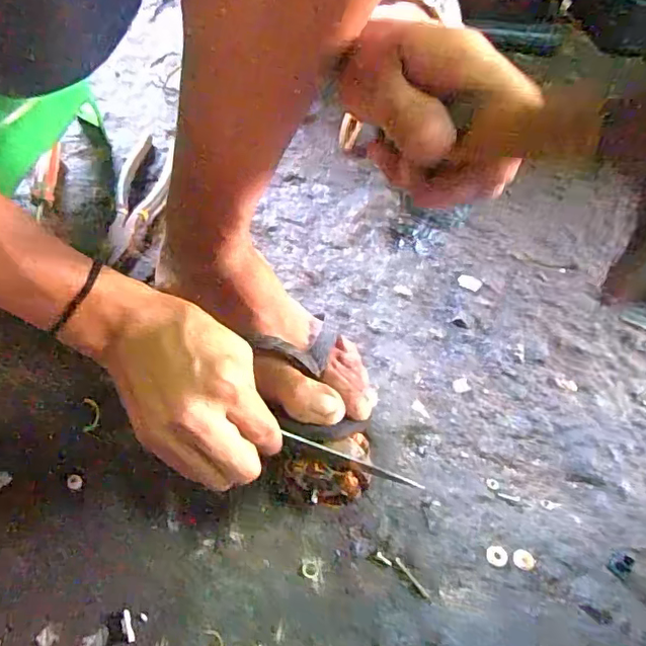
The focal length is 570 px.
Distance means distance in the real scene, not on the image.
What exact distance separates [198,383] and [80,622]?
0.682 feet

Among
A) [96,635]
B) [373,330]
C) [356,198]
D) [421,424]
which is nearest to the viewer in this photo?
[96,635]

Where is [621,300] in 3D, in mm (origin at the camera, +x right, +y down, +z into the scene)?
(282, -19, 586)

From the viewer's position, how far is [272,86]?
318 mm

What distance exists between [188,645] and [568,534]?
295 millimetres

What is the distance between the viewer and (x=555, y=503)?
463 mm

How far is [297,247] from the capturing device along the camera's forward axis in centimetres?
56.9

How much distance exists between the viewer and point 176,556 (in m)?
0.391

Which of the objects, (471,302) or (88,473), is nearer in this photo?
(88,473)

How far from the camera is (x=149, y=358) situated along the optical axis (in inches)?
12.31

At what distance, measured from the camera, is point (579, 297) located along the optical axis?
58.0 centimetres

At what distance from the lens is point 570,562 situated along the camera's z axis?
1.431ft

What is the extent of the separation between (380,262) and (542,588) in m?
0.310

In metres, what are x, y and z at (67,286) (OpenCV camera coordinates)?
(-0.145, -0.020, 0.304)

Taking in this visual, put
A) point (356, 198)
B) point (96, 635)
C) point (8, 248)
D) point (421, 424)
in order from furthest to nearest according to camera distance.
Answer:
1. point (356, 198)
2. point (421, 424)
3. point (96, 635)
4. point (8, 248)

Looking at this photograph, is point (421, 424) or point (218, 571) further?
point (421, 424)

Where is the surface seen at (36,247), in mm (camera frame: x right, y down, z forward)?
(-156, -41, 292)

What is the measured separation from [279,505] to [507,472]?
0.190m

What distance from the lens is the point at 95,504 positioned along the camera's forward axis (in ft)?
1.325

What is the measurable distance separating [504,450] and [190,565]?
0.270 m

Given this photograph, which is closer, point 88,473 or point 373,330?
point 88,473

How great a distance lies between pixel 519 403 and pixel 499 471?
0.215 feet

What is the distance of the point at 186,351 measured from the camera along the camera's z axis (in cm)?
31.4
